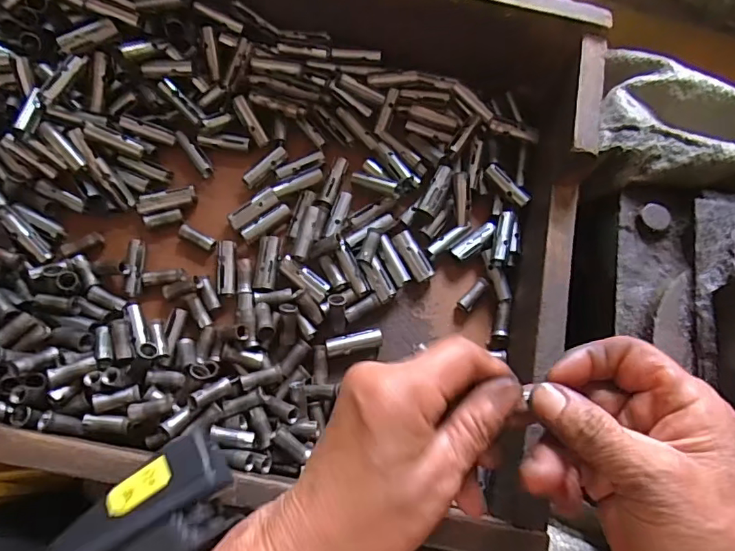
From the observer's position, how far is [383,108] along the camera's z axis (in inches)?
15.04

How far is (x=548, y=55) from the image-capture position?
35.5cm

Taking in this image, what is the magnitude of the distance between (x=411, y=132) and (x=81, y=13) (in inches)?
9.51

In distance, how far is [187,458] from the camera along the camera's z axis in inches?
8.53

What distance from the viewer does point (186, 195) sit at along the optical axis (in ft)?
1.165

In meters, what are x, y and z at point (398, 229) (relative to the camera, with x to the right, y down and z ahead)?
(0.022, -0.032, 0.359)

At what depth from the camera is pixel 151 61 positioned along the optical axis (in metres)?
0.355

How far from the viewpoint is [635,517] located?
204mm

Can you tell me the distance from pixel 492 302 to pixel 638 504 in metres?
0.171

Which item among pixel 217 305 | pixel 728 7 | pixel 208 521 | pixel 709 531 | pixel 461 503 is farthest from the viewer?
pixel 728 7

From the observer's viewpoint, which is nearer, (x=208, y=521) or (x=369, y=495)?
(x=369, y=495)

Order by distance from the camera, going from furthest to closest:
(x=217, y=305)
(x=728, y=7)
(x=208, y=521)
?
(x=728, y=7), (x=217, y=305), (x=208, y=521)

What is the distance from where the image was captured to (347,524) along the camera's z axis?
19.8cm

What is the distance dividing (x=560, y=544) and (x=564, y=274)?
0.539 feet

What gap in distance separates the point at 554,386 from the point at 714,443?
0.063 meters

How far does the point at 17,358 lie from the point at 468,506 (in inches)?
10.20

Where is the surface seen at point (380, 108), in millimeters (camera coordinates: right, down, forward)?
(10, -124, 382)

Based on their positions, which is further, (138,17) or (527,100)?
(527,100)

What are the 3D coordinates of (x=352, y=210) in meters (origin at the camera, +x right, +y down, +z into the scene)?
(-0.010, -0.046, 0.369)

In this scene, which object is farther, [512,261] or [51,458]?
[512,261]

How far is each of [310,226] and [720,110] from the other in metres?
0.290

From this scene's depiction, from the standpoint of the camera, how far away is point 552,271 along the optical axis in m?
0.311

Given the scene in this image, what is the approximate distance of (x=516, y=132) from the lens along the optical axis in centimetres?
37.1
